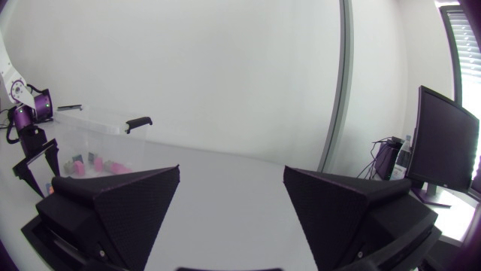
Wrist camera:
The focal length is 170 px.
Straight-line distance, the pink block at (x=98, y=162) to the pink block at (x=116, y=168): two inches.
